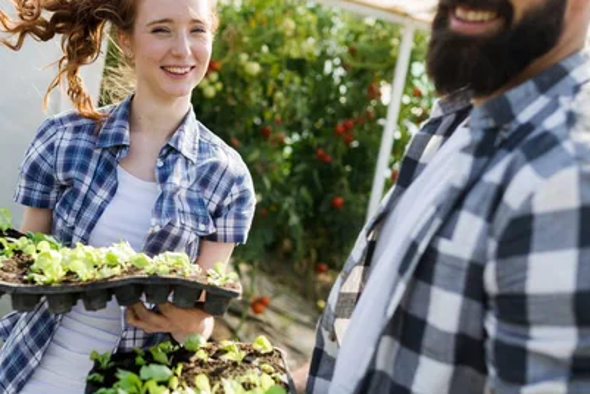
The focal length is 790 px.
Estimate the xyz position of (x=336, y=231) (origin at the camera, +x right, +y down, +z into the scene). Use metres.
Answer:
(0.26, 0.22, 5.02)

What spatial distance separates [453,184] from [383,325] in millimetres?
232

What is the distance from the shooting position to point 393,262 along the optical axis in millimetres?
1185

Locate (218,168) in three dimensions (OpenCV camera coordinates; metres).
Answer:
(-0.19, -0.07, 1.93)

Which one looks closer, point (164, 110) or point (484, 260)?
point (484, 260)

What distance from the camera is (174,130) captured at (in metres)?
1.98

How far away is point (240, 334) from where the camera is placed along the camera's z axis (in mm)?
4478

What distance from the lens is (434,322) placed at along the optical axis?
3.74 feet

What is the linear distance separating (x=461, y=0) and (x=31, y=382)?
1.26 meters

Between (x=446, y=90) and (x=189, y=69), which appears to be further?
(x=189, y=69)

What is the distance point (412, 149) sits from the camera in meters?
1.50

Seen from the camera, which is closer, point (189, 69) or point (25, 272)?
point (25, 272)

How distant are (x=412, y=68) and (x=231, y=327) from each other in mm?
2065

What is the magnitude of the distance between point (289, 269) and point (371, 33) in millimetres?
1629

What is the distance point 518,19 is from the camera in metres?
1.18

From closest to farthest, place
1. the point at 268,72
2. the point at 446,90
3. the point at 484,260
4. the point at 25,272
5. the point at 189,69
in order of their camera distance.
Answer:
the point at 484,260
the point at 446,90
the point at 25,272
the point at 189,69
the point at 268,72

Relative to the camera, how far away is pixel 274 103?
4.75 meters

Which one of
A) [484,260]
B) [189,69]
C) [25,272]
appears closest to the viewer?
[484,260]

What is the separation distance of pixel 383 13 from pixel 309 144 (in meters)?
1.28

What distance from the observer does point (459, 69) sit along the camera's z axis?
124cm

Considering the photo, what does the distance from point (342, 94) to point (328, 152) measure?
1.31 feet

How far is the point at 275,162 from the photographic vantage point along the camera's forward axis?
4490mm

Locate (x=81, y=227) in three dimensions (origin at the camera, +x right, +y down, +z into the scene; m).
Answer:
(-0.50, 0.07, 1.84)
